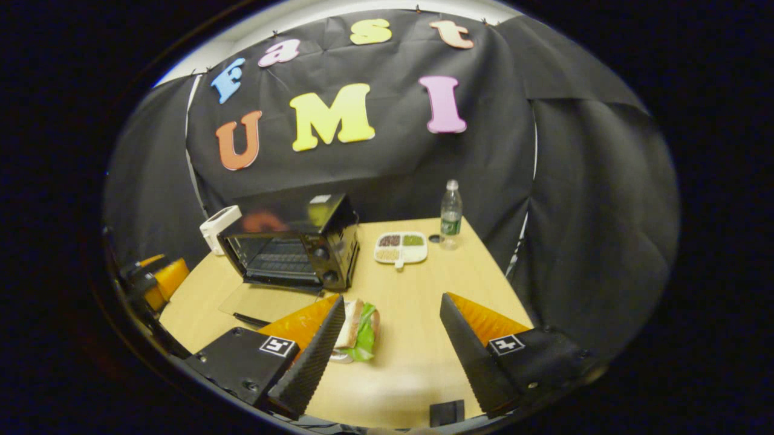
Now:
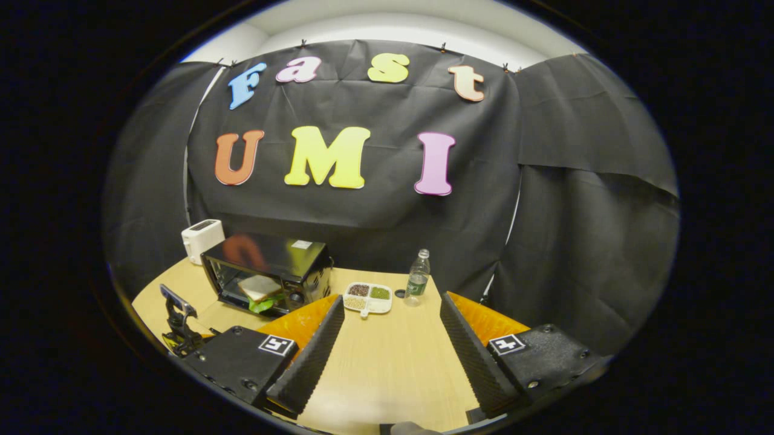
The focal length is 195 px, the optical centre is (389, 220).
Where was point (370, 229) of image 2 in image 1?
[391, 178]
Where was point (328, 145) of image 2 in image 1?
[329, 105]
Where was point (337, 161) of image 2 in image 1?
[342, 118]
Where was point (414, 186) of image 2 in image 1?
[427, 126]
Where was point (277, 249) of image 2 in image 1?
[296, 210]
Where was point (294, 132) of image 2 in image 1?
[291, 102]
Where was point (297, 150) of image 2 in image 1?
[299, 118]
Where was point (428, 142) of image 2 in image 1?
[431, 85]
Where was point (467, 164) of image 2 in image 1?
[475, 102]
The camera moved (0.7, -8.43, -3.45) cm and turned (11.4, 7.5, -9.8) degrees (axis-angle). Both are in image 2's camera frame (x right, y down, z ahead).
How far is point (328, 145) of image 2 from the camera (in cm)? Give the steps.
Same point in image 1: (329, 105)
Lens distortion: too large to triangulate
Depth ~ 75.0 cm
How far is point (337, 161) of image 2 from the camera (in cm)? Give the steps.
Same point in image 1: (342, 118)
Lens distortion: too large to triangulate
Depth ~ 77.0 cm
